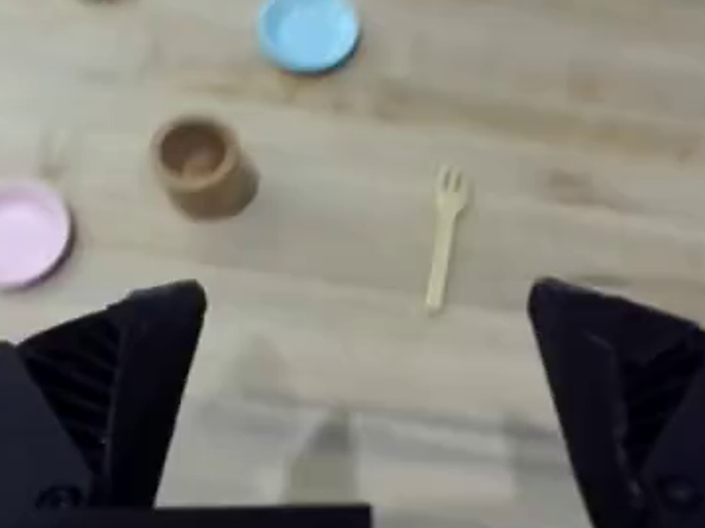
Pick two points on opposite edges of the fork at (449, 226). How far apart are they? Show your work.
Real size ≈ 10.7 cm
Edges: (442, 306), (455, 167)
Apparent size = √((455 − 442)² + (306 − 167)²) = 140 px
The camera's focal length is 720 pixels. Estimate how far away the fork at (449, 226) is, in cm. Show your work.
Distance = focal length × real size ÷ apparent size = 720 × 10.7 ÷ 140 = 55.0 cm
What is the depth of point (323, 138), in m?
0.545
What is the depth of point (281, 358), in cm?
48.8
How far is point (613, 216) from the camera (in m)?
0.538
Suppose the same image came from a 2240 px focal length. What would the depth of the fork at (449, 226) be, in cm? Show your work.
Distance = focal length × real size ÷ apparent size = 2240 × 10.7 ÷ 140 = 171.2 cm
